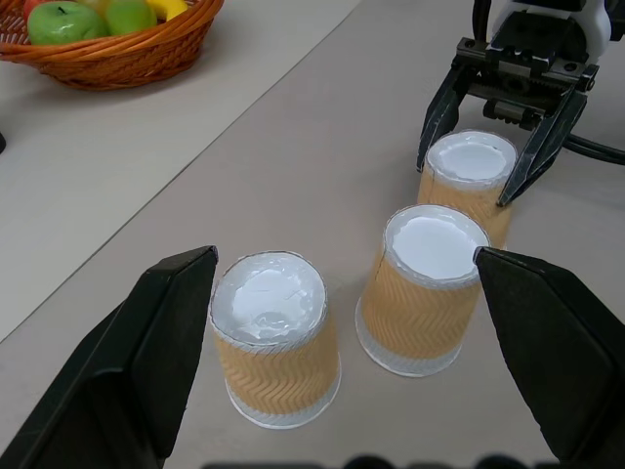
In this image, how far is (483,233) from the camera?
194 millimetres

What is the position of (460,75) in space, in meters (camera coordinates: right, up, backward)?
(0.093, 0.102, -0.242)

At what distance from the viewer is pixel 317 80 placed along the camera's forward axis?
0.445 m

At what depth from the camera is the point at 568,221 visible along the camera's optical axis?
292mm

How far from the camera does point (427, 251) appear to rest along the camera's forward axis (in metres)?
0.189

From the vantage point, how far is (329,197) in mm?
323

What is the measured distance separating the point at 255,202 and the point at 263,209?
1.1cm

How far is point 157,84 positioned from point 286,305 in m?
0.377

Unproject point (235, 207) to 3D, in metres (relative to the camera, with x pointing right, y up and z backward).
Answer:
(-0.064, 0.025, -0.322)

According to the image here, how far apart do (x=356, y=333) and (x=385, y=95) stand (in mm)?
281

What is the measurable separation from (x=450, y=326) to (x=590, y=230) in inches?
6.63

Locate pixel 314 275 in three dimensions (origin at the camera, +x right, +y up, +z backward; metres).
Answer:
(0.001, -0.018, -0.184)

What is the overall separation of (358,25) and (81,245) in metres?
0.454

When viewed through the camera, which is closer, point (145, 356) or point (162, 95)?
point (145, 356)

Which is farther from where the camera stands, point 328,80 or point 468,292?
point 328,80

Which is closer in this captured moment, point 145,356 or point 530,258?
point 145,356

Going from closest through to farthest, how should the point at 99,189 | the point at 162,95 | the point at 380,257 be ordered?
the point at 380,257, the point at 99,189, the point at 162,95

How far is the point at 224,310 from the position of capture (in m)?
0.172

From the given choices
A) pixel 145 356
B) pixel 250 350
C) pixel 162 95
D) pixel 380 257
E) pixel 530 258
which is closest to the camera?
pixel 145 356

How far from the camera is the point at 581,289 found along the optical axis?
0.238 feet

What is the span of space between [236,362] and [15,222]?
27.1cm

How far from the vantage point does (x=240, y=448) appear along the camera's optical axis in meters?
0.206

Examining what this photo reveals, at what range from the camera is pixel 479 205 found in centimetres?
22.9
